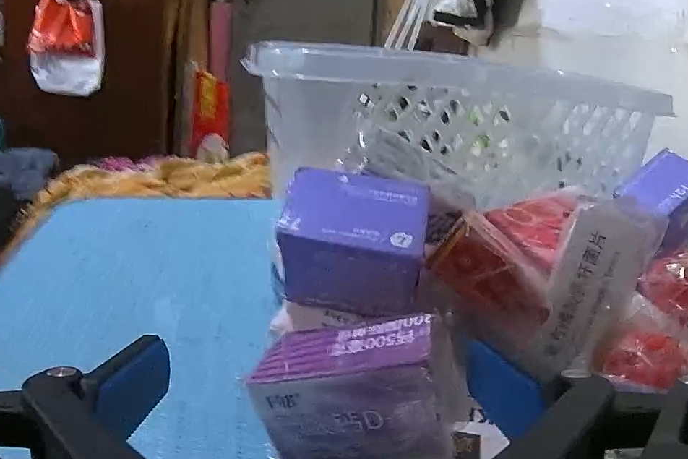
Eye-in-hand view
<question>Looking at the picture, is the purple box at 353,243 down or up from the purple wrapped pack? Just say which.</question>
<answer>Up.</answer>
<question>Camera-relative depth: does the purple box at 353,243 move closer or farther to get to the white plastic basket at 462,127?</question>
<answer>Farther.</answer>
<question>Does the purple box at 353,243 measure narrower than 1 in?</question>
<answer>No.</answer>
